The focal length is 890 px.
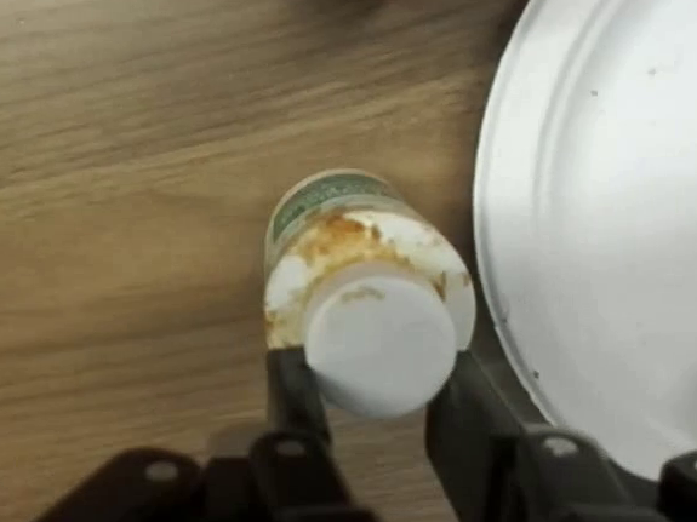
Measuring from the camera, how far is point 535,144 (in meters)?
0.25

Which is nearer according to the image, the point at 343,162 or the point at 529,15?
the point at 529,15

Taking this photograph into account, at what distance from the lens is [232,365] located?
28.0 cm

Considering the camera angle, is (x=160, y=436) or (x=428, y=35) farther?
(x=160, y=436)

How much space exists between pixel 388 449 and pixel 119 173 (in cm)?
12.3

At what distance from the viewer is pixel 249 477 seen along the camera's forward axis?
0.12 meters

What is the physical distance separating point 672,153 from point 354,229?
0.442 feet

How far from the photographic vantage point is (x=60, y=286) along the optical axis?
27.0cm

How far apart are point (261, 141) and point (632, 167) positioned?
0.11 metres

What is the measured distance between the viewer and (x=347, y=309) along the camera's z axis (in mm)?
155

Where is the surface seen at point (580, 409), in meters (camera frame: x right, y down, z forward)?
(0.067, 0.044, 0.274)

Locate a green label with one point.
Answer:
[333, 191]

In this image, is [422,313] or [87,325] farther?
[87,325]

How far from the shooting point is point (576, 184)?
0.875ft

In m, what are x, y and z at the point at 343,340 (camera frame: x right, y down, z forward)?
(-0.001, 0.014, 0.156)

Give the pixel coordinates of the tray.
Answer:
(695, 162)

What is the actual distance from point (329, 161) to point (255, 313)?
0.171 feet

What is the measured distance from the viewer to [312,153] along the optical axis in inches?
10.41

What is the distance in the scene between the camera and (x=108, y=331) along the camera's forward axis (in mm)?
275
